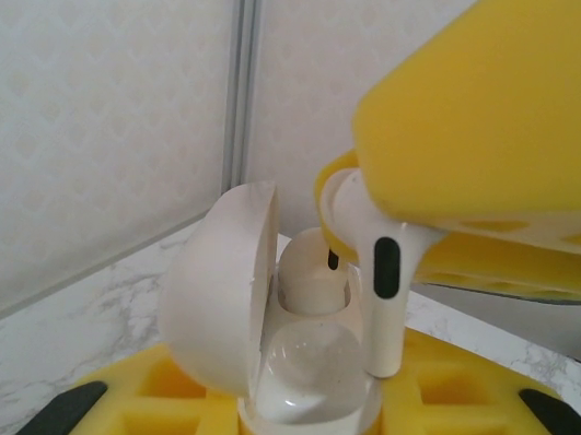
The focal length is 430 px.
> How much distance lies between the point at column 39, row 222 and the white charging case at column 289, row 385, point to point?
574 millimeters.
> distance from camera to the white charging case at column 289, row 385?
67 millimeters.
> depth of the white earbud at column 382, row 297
57 millimeters.
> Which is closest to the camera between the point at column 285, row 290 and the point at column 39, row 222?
The point at column 285, row 290.
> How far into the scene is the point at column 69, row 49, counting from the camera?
493 millimeters.
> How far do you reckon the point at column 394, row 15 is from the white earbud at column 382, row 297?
650 millimeters.
